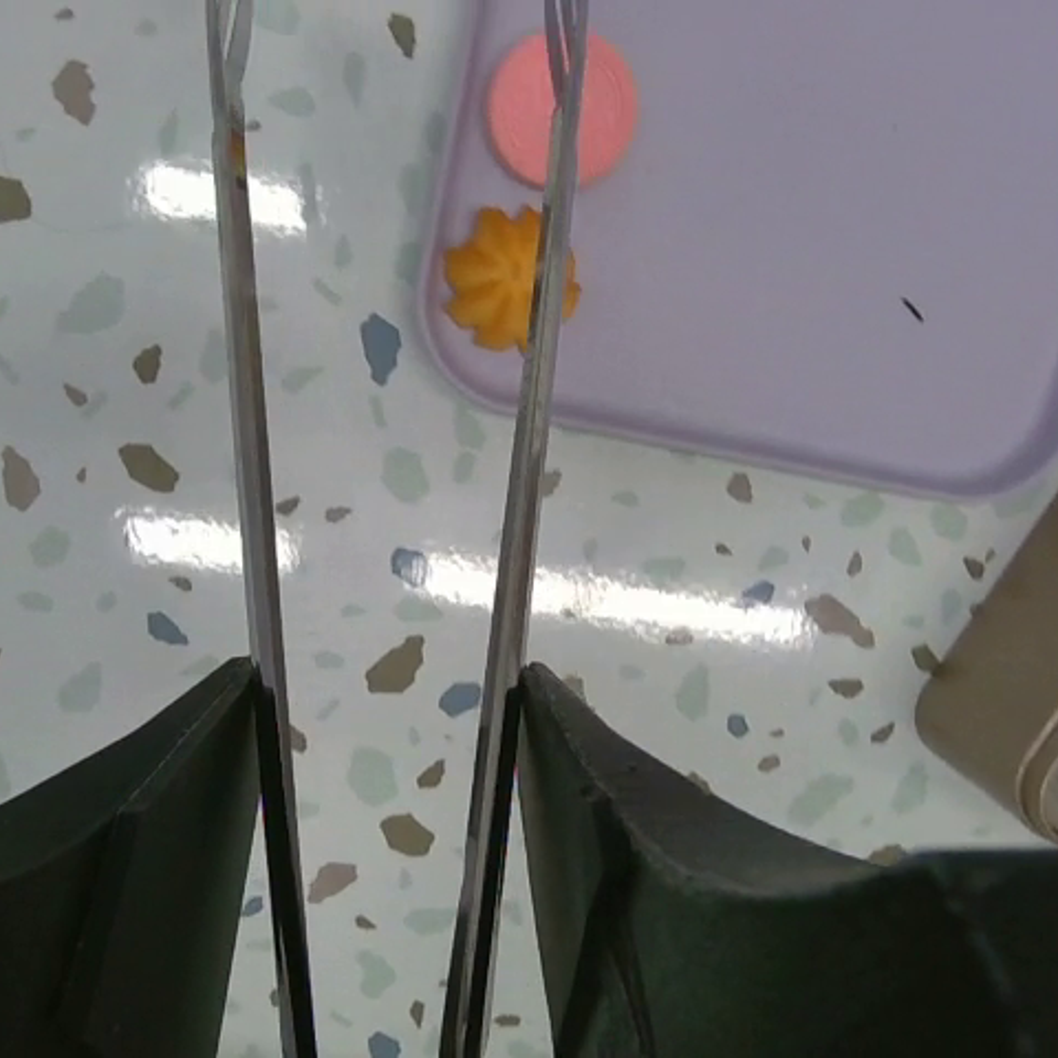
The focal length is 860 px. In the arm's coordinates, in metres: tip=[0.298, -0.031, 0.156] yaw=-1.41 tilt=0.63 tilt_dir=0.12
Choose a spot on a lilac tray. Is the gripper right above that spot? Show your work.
Lilac tray: at (840, 159)
Where the gripper would land: (393, 517)
Error right in the picture ≈ 0.140 m
Error up in the picture ≈ 0.114 m
Picture right, in the arm's axes = (cos(yaw), sin(yaw)) = (cos(-1.41), sin(-1.41)) = (0.160, -0.987)
Picture up, in the arm's axes = (-sin(yaw), cos(yaw)) = (0.987, 0.160)
Move = error right × picture right + error up × picture up = 0.140 × (0.160, -0.987) + 0.114 × (0.987, 0.160) = (0.135, -0.120) m
Target = tip + move = (0.298, -0.031) + (0.135, -0.120) = (0.433, -0.151) m
Distance to move = √(0.135² + (-0.120)²) = 0.181 m
Lined up (within 0.02 m)? 0.181 ≥ 0.02, so no
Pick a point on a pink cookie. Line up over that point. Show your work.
Pink cookie: at (521, 89)
Where the gripper would land: (393, 517)
Error right in the picture ≈ 0.038 m
Error up in the picture ≈ 0.131 m
Picture right, in the arm's axes = (cos(yaw), sin(yaw)) = (cos(-1.41), sin(-1.41)) = (0.160, -0.987)
Picture up, in the arm's axes = (-sin(yaw), cos(yaw)) = (0.987, 0.160)
Move = error right × picture right + error up × picture up = 0.038 × (0.160, -0.987) + 0.131 × (0.987, 0.160) = (0.135, -0.017) m
Target = tip + move = (0.298, -0.031) + (0.135, -0.017) = (0.433, -0.048) m
Distance to move = √(0.135² + (-0.017)²) = 0.136 m
Already lined up (within 0.02 m)? 0.136 ≥ 0.02, so no
